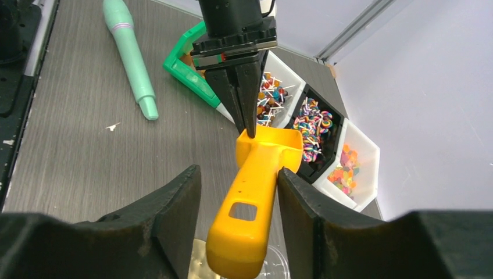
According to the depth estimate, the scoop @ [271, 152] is 17.9 cm from the camera.
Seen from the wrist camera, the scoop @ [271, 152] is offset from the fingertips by 2.3 cm to the right.
